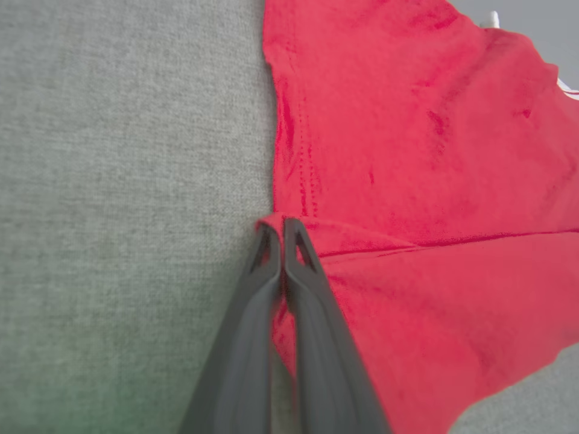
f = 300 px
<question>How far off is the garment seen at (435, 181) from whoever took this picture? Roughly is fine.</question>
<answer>about 6 in</answer>
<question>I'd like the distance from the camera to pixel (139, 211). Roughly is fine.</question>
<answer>about 4 in</answer>
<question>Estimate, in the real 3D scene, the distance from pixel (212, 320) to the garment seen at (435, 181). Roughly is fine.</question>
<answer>about 5 in</answer>
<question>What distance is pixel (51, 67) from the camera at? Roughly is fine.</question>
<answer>about 4 in</answer>
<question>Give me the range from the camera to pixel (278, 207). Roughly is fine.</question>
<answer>about 4 in</answer>
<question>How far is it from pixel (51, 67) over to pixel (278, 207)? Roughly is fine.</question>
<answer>about 3 in</answer>
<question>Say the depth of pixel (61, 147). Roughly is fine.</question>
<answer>about 3 in</answer>
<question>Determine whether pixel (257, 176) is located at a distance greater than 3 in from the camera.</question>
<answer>yep</answer>
